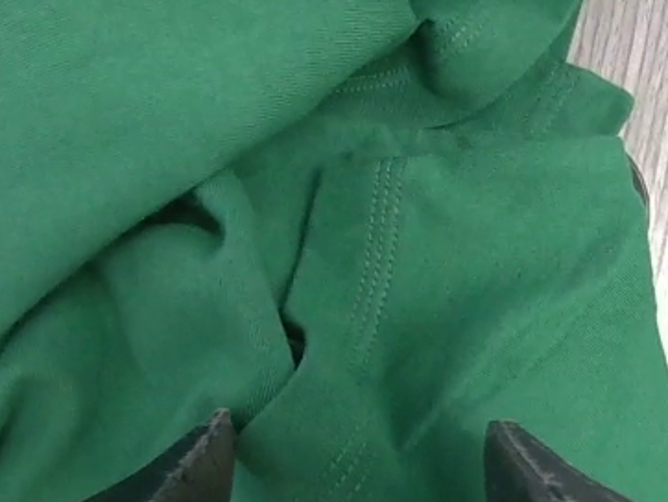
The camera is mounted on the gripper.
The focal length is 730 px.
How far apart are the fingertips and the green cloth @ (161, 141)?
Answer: approx. 0.071m
